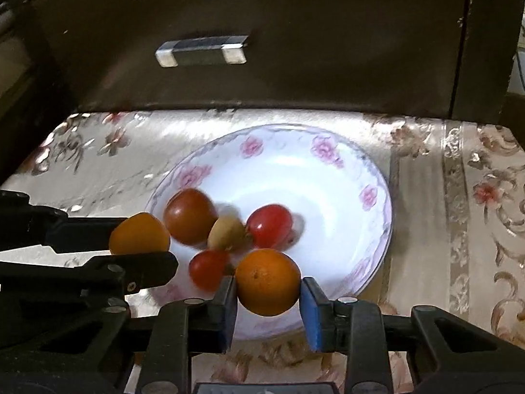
[request] From the viewpoint of the camera, is the small orange at (140, 234) to the right or left of the orange fruit at (267, 275)?
[reply] left
[request] Which way must the dark tomato at (269, 225) move to reach the small orange at (140, 234), left or right?
[reply] left
[request] Is the gripper opening of 2.1 in too narrow to fit around the dark tomato at (269, 225)?
[reply] no
[request] Relative to the camera, is the orange fruit at (267, 275) closer or farther than the dark tomato at (269, 225)?
[reply] closer
